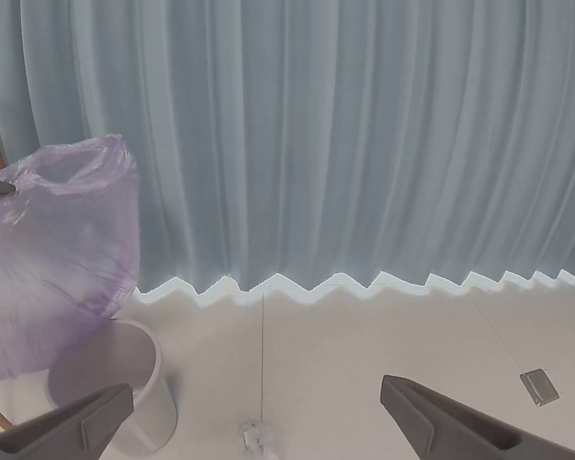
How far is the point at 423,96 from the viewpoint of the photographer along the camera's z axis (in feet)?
1.978

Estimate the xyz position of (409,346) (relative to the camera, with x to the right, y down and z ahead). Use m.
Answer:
(0.333, 0.303, 0.661)

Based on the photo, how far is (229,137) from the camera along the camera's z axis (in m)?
0.675

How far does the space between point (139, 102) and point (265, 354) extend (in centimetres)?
73.9

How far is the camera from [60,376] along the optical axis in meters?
0.341

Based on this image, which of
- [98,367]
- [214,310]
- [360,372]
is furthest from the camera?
[214,310]

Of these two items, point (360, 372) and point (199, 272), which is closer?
point (360, 372)

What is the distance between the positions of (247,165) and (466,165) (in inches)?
23.40

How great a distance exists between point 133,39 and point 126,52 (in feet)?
0.127

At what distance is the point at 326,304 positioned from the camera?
80.3 cm

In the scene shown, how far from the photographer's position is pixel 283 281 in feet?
2.926

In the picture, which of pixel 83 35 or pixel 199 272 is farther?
pixel 199 272

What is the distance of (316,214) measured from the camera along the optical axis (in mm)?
752

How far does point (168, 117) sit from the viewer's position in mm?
598

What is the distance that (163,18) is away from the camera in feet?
1.574

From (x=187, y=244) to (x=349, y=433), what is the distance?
64.5cm

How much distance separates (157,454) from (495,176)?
109.8cm

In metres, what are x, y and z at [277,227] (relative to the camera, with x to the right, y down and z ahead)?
(-0.031, -0.008, 0.818)

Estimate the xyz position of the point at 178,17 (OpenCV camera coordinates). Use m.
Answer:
(-0.231, -0.484, 0.498)

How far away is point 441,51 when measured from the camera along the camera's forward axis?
1.798 feet

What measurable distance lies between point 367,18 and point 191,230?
0.700 m

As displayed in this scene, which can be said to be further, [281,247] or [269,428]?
[281,247]

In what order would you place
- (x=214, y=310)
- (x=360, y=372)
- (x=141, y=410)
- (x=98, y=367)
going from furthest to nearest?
(x=214, y=310) > (x=360, y=372) > (x=98, y=367) > (x=141, y=410)
